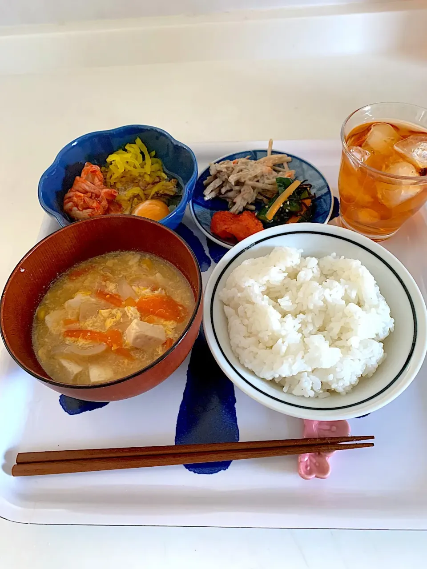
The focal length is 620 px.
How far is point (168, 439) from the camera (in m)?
0.392
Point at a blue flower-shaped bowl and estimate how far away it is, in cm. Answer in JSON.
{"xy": [98, 155], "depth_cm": 50.6}
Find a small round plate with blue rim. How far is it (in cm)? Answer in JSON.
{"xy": [219, 204], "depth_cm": 50.1}
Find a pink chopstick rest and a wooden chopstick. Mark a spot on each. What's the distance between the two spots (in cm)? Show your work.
Pink chopstick rest: pixel (319, 458), depth ≈ 37.8 cm
Wooden chopstick: pixel (171, 459), depth ≈ 37.4 cm
Difference across the image ≈ 9.0 cm
Depth difference = 37.8 - 37.4 = 0.4 cm
Straight-line distance = √(difference across the image² + depth difference²) = √(9.0² + 0.4²) = 9.0 cm
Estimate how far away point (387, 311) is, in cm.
40.4
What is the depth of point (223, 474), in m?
0.379
